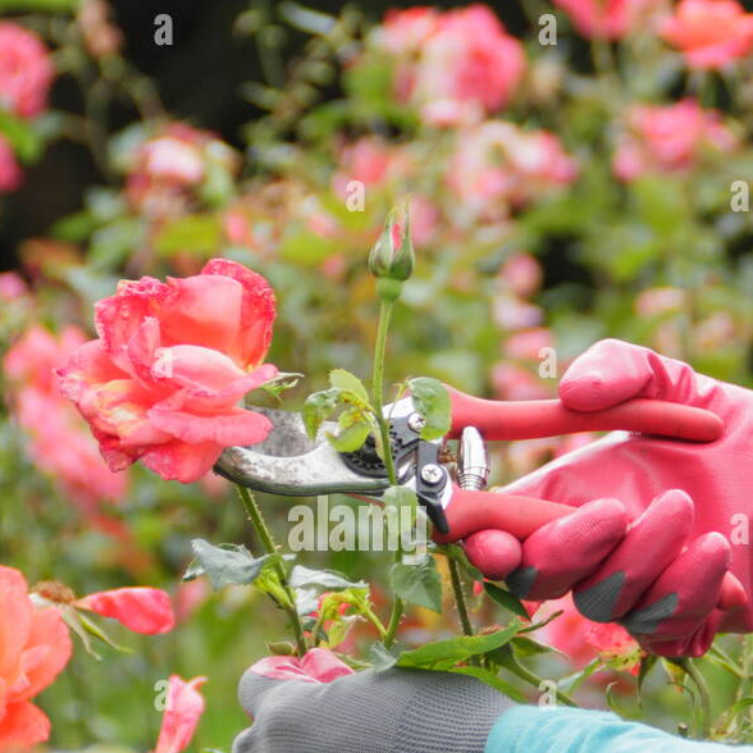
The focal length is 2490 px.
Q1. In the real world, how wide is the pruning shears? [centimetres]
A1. 5.8 centimeters

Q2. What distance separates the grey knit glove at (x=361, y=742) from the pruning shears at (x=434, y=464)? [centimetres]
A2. 12.1 centimeters

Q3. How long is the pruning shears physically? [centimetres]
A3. 19.5 centimeters

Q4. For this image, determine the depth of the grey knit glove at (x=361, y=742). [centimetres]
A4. 91.0 centimeters

